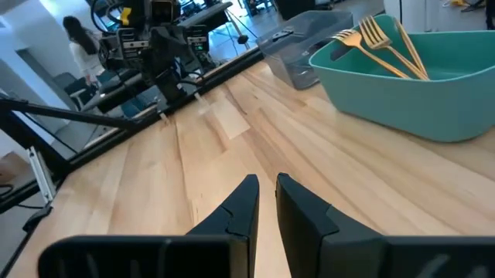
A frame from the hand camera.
### What move in the gripper's own frame would carry the fingertips to the gold fork at pixel (x=348, y=35)? [mm] No need to be exact. Leave out the unit. Positive means right and down and forward.
131, -70, 279

